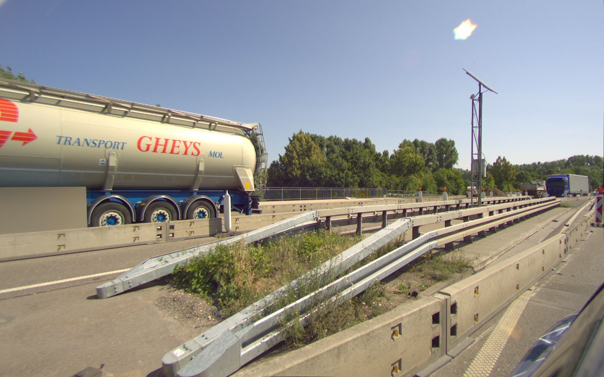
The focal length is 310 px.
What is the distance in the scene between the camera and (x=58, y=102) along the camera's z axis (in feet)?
26.1

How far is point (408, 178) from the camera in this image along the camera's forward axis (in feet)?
164

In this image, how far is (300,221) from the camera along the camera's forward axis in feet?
21.9

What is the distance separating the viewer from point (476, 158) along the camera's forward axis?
47.1ft

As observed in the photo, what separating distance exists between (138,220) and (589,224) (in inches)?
564

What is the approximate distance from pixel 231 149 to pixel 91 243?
5.20 meters

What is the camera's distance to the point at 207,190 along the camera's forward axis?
10890 millimetres

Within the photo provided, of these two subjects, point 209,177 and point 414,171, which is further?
point 414,171

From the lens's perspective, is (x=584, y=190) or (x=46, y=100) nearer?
(x=46, y=100)

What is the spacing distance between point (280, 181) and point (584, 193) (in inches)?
1913

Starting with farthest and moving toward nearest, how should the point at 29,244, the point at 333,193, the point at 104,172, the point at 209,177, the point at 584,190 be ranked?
1. the point at 584,190
2. the point at 333,193
3. the point at 209,177
4. the point at 104,172
5. the point at 29,244

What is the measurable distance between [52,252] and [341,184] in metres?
33.8

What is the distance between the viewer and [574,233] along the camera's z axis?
7263 millimetres

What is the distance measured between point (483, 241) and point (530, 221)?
718cm

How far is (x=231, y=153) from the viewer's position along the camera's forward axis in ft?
36.2

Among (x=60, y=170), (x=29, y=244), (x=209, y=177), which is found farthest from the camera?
(x=209, y=177)

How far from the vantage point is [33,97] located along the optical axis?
7.68m

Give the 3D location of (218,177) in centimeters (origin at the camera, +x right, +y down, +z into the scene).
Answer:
(-279, -25, 1102)

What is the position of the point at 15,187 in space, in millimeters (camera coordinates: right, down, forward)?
(-6820, 59, 7534)

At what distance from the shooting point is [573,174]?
168ft

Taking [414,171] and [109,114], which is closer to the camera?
[109,114]

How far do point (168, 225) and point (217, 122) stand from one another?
4214 millimetres

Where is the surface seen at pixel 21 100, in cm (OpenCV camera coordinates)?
(-653, -193, 738)
